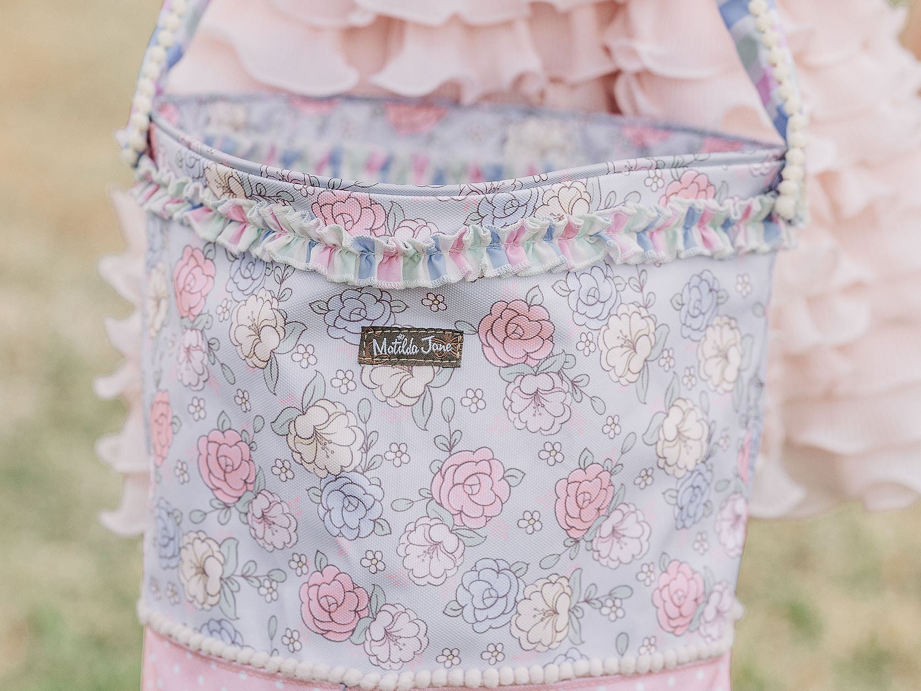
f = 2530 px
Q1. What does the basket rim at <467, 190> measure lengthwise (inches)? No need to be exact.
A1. 9 inches

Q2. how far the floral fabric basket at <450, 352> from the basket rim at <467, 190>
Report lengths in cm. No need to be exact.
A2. 6 centimetres

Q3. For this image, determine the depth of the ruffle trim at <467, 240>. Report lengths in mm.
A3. 890 millimetres

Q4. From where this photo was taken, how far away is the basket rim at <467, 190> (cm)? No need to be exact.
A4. 89 centimetres

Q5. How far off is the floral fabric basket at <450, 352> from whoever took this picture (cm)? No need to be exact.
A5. 90 centimetres

